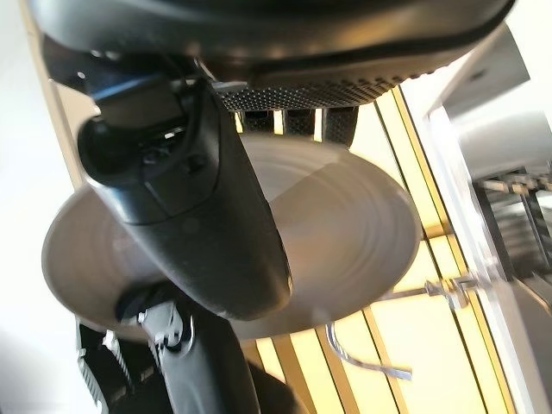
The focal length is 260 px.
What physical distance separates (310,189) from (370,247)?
5.1cm

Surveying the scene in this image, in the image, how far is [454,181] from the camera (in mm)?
509

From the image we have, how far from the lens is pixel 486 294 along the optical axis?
509 millimetres

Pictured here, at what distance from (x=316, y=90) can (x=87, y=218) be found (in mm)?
107

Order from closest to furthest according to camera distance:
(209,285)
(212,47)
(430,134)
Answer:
(212,47)
(209,285)
(430,134)

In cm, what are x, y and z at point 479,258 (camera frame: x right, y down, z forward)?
(39.0, 8.3, 49.9)

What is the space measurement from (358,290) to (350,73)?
0.139 metres

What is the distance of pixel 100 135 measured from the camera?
5.2cm

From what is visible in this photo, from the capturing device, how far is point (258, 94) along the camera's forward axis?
0.074 m

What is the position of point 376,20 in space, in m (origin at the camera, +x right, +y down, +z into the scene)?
(0.016, -0.030, 0.040)

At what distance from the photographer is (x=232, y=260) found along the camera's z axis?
6.5 cm

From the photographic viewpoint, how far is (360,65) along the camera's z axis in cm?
5.0

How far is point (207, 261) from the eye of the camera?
0.064 meters

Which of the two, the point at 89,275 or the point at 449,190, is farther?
the point at 449,190

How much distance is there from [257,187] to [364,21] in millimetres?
39

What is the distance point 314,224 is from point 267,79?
8.3 centimetres

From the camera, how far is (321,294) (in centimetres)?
16.4

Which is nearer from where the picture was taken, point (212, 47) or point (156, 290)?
point (212, 47)

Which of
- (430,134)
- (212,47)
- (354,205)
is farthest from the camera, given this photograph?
(430,134)

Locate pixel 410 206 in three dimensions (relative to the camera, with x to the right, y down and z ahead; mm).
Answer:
(63, -4, 123)

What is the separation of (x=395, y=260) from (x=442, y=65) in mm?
113

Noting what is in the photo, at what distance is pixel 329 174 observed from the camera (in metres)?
0.110

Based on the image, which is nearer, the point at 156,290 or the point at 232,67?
the point at 232,67
